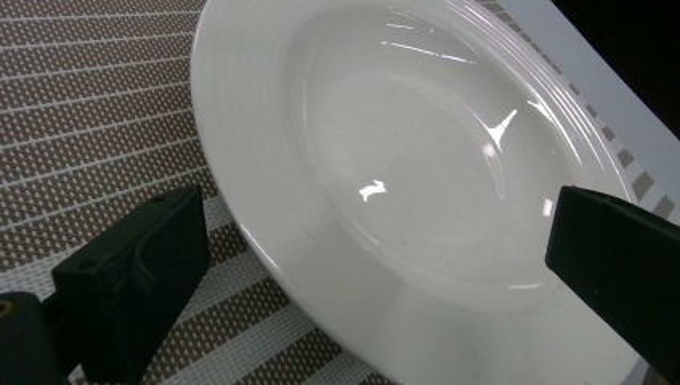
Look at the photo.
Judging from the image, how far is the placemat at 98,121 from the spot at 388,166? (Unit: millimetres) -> 114 millimetres
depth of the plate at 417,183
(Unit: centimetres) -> 16.4 centimetres
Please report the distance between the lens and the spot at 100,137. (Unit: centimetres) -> 11.7 centimetres
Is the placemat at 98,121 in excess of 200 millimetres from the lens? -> no
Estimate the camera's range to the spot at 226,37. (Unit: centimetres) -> 11.4 centimetres
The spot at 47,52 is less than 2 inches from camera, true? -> no
